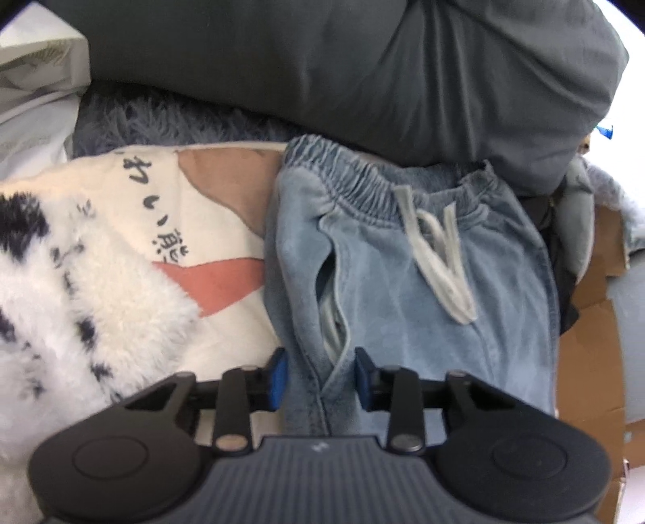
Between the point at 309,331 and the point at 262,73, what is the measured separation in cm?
17.6

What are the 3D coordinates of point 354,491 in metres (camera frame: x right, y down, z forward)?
(0.006, 0.039, 0.044)

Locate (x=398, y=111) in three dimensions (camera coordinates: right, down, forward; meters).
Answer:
(0.069, -0.152, 0.232)

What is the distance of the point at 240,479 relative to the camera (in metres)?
0.047

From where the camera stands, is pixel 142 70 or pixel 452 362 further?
pixel 452 362

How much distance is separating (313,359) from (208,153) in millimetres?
151

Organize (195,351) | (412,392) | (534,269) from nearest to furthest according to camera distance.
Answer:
(412,392) < (195,351) < (534,269)

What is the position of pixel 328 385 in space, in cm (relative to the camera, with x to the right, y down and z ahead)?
(0.3, 5.0, 13.4)

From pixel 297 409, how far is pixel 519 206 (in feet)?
1.337

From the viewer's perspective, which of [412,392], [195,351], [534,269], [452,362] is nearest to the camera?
[412,392]

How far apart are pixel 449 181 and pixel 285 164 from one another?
0.237 meters

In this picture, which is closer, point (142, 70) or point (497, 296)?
point (142, 70)

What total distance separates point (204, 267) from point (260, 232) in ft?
0.150

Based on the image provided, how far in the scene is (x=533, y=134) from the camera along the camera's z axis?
0.919ft

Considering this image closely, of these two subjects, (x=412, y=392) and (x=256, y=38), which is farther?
(x=256, y=38)

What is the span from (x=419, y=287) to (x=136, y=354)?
22.7 cm

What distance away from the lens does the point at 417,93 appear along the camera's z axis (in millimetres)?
219

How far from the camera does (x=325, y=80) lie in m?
0.187

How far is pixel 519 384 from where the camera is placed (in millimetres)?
334

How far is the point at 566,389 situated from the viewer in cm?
58.2

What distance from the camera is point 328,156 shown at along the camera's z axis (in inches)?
7.90

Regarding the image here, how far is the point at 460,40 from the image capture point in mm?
173

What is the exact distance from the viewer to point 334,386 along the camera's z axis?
0.442 feet
